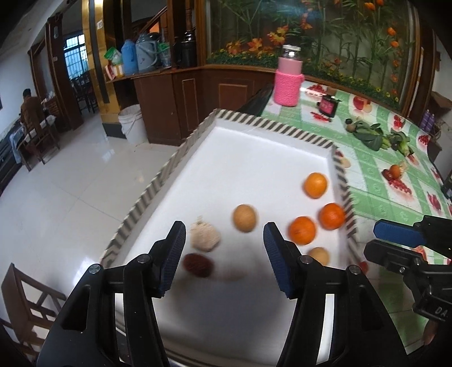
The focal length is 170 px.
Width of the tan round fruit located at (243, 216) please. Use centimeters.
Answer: 2.4
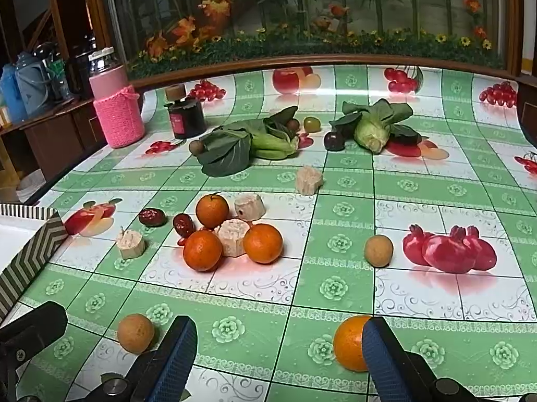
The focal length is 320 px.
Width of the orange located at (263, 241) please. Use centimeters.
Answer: 3.1
